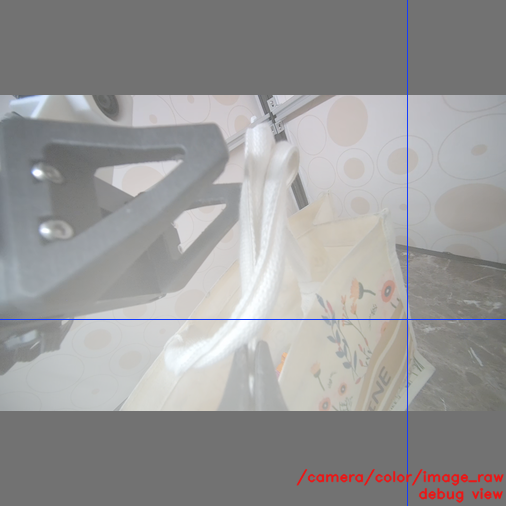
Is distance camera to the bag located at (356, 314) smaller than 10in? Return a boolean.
True
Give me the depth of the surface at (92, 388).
19.6in
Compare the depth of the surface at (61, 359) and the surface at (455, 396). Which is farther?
The surface at (61, 359)
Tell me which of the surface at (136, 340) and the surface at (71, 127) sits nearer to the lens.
The surface at (71, 127)
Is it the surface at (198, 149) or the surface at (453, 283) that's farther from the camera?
The surface at (453, 283)
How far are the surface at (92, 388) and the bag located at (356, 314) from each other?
28.0in
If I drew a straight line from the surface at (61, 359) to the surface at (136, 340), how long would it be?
6.3in
